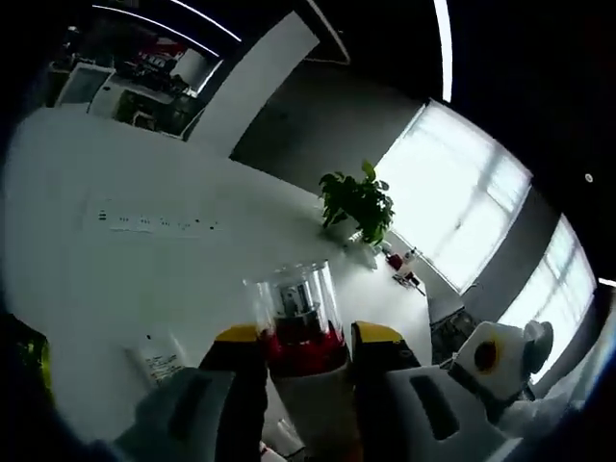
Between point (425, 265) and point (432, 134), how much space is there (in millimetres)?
1629

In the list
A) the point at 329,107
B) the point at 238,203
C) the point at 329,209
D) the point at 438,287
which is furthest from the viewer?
the point at 329,107

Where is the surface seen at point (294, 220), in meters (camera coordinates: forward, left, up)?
(0.745, 0.064, 0.037)

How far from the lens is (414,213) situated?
2131 millimetres

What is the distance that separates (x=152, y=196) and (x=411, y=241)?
2.345 m

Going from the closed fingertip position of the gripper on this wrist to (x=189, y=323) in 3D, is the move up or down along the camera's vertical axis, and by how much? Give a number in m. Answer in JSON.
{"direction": "down", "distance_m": 0.059}

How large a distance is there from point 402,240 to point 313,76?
313.0cm

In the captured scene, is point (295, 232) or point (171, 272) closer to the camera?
point (171, 272)

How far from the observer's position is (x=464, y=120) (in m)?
1.784

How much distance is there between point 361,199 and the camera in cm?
82.9

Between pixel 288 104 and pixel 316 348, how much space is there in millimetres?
3716

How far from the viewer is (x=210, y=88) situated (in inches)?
78.31

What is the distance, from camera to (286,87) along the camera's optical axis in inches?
121.25

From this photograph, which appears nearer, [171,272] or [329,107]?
[171,272]

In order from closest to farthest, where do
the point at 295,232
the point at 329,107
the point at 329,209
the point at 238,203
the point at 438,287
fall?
the point at 238,203, the point at 295,232, the point at 329,209, the point at 438,287, the point at 329,107

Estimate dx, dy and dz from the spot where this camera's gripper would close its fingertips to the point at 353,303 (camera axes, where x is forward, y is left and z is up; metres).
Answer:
(0.363, -0.110, -0.135)

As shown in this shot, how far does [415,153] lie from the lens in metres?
2.146

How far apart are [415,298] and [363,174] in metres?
1.830

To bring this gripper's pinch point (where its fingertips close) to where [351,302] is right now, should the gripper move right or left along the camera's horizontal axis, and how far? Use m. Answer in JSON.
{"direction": "right", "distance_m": 0.106}

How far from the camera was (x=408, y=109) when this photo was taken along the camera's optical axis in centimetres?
214.2

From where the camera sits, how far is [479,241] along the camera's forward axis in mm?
1702

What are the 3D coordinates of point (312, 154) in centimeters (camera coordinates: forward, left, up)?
(274.3, -1.2, 108.7)

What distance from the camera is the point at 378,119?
91.72 inches

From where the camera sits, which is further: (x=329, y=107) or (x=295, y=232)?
(x=329, y=107)

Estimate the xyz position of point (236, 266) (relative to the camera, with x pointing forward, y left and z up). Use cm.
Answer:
(33.7, 13.2, -6.2)

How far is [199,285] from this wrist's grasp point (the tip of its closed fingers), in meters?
0.200

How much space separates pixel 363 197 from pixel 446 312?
0.710 metres
